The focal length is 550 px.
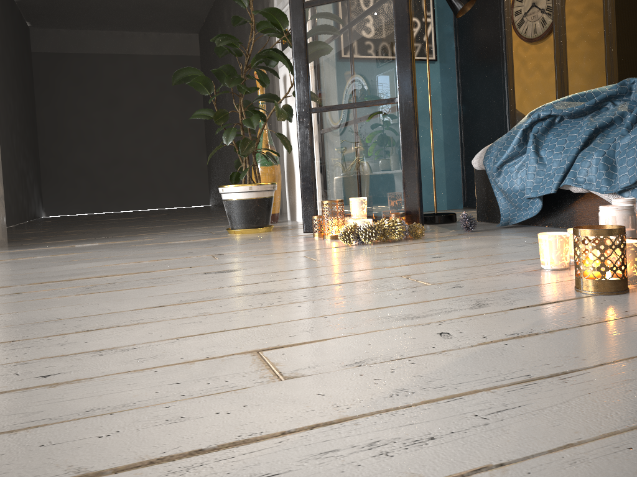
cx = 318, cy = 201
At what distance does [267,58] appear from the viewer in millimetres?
3338

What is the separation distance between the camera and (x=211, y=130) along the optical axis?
29.5 feet

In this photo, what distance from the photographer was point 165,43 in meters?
9.40

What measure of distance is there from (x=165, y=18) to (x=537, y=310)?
864 centimetres

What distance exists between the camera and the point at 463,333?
949 mm

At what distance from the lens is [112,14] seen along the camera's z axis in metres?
8.28

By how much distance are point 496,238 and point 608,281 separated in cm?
114

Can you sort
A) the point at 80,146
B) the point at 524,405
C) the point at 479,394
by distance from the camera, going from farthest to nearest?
the point at 80,146
the point at 479,394
the point at 524,405

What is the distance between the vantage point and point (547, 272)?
4.78 ft

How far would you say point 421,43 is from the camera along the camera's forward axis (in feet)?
13.9

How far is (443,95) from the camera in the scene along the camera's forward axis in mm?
4333

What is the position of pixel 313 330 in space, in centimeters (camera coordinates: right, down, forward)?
(-1, 24, 102)

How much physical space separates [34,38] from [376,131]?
795cm

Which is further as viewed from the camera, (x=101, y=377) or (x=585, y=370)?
(x=101, y=377)

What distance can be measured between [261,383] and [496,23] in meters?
3.71

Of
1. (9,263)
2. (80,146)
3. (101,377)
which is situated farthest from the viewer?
(80,146)

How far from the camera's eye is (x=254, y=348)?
3.04ft

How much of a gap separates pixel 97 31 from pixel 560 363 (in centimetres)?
964

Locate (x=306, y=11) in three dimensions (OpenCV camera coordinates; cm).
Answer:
(-6, -100, 289)

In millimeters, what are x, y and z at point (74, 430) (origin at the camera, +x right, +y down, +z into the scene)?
(-285, 269, 643)

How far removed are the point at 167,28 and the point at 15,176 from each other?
12.4 feet

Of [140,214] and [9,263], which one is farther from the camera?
[140,214]
